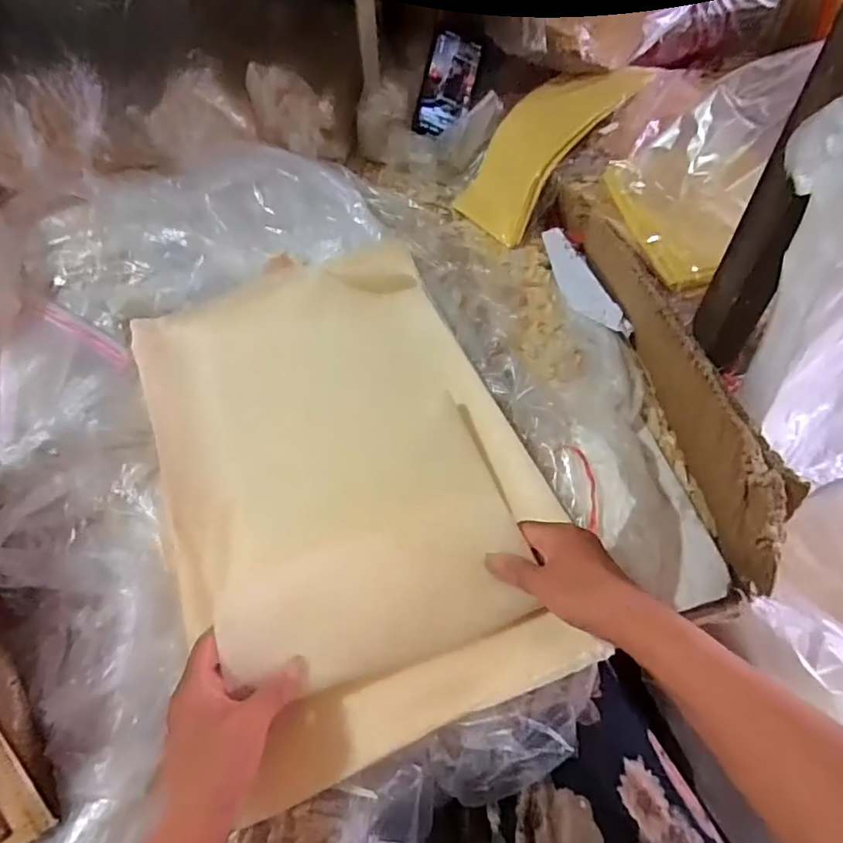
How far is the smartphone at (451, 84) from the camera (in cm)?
78.7
